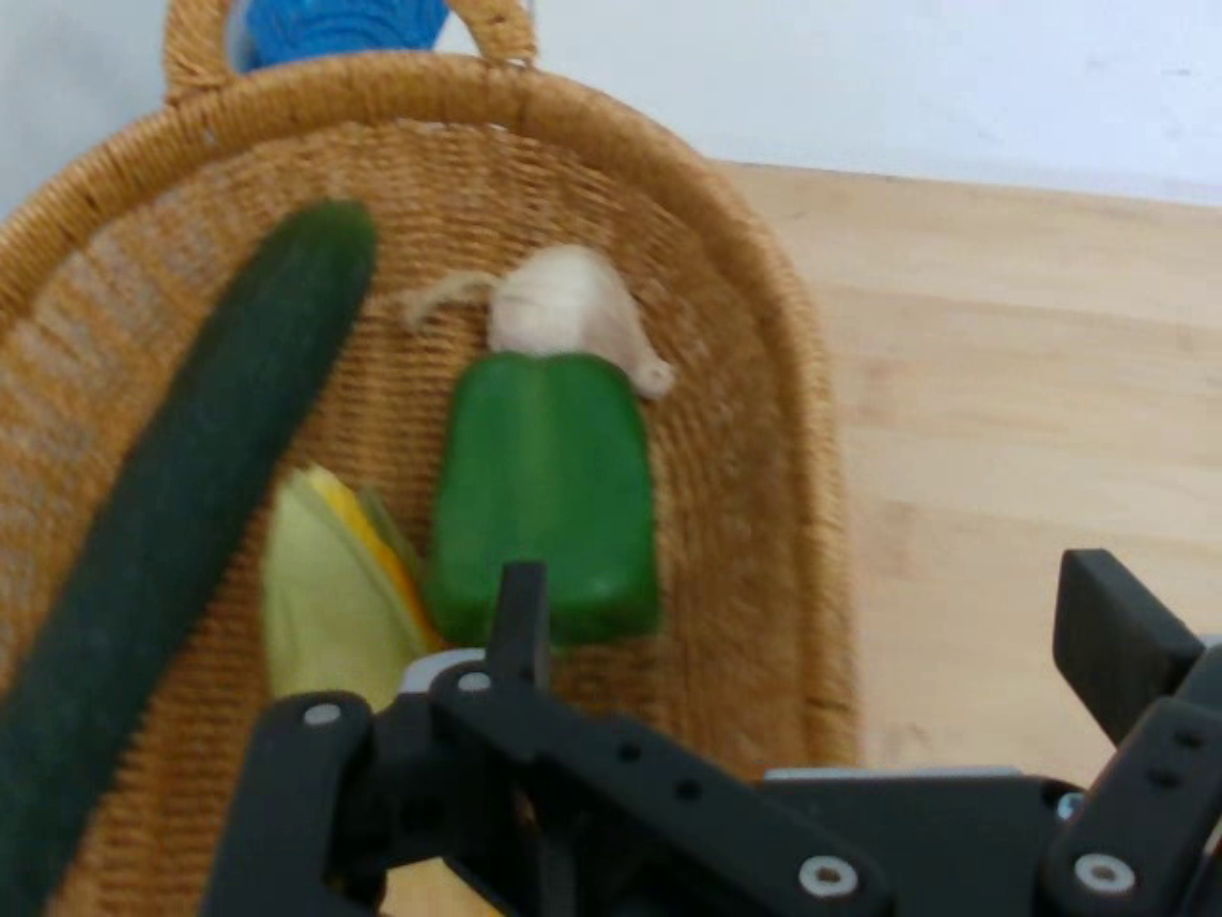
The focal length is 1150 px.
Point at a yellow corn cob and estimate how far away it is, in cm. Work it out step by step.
Pixel: (329, 591)
Edge pixels: (262, 587), (415, 587)
Apparent size = 415 - 262 = 153 px
Physical size: about 4.0 cm
Distance from the camera = focal length * physical size / apparent size = 1150 * 4.0 / 153 = 30.1 cm
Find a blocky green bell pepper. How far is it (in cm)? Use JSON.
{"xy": [545, 493], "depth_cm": 28.8}
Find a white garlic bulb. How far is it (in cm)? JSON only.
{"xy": [558, 308], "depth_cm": 32.2}
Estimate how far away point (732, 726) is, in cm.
31.9
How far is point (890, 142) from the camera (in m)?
0.401
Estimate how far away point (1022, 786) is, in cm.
11.4
